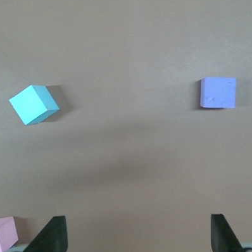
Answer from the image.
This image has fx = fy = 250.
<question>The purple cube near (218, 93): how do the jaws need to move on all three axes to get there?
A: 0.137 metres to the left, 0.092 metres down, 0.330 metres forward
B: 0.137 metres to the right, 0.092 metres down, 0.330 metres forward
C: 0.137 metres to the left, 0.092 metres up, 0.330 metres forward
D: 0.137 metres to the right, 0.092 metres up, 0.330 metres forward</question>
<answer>D: 0.137 metres to the right, 0.092 metres up, 0.330 metres forward</answer>
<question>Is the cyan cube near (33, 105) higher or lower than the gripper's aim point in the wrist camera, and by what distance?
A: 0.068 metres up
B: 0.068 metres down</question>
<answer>A: 0.068 metres up</answer>
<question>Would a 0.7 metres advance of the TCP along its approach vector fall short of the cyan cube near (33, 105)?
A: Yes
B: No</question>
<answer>B: No</answer>
